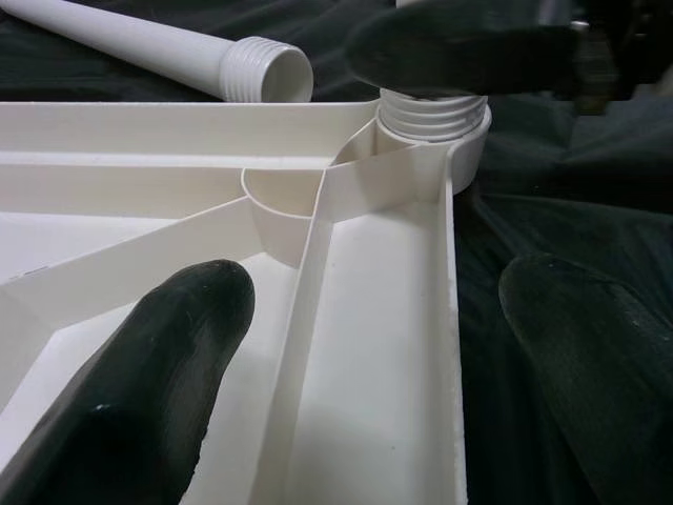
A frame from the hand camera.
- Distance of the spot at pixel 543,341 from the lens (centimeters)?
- 8.0 centimeters
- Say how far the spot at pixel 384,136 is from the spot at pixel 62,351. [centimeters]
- 15.5 centimeters
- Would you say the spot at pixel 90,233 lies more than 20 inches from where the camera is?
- no
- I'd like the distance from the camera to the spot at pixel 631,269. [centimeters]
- 16.5 centimeters
